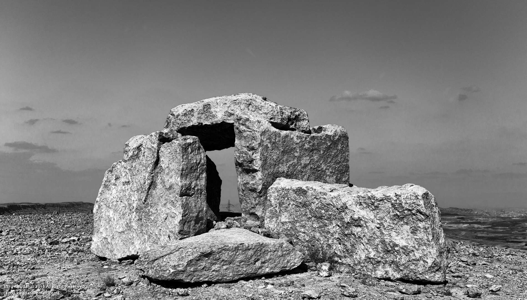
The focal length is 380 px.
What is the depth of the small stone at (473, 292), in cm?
619.5
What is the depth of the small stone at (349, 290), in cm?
609.4
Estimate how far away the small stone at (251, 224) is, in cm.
855.5
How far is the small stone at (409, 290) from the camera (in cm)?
615.2
